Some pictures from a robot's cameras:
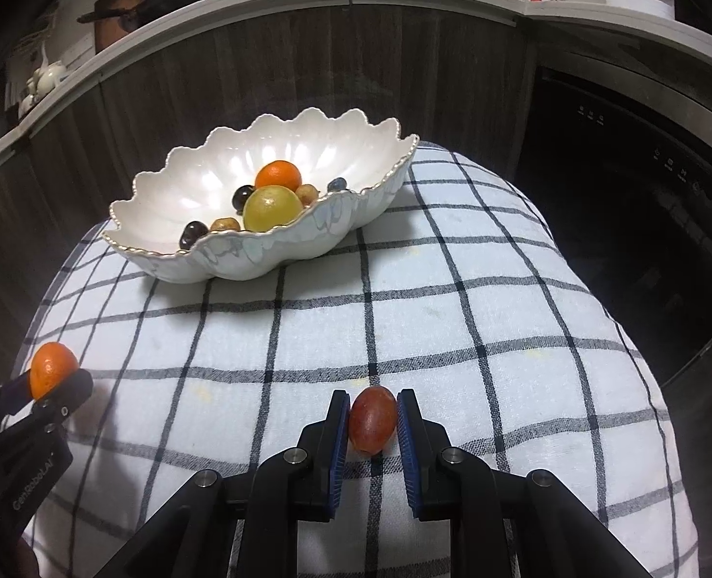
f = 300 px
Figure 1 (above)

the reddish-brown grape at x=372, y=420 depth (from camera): 10.8 cm
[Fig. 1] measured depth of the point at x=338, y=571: 8.1 cm
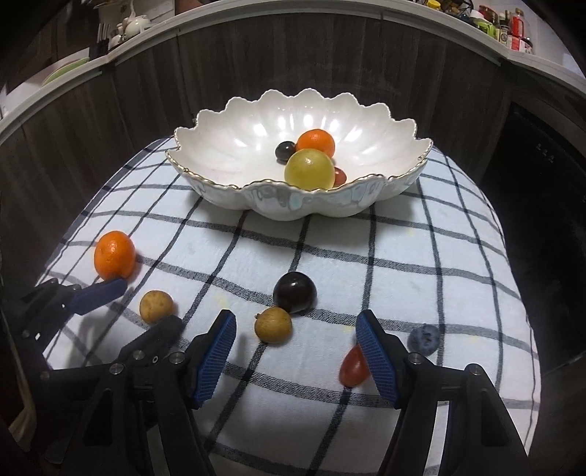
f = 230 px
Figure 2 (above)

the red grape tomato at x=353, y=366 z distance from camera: 11.2 cm
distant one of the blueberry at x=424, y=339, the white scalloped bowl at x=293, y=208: the white scalloped bowl
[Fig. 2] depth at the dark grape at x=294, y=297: 13.6 cm
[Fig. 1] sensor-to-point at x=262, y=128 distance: 32.9 cm
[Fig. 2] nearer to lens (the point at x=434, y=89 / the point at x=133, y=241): the point at x=133, y=241
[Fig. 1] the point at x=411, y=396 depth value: 10.8 cm
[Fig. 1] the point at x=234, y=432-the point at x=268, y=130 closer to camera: the point at x=234, y=432
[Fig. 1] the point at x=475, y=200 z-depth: 27.3 cm
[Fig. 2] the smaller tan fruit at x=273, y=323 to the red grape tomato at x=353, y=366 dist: 5.2 cm
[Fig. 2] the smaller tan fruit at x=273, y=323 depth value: 12.5 cm
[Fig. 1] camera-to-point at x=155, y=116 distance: 48.5 cm
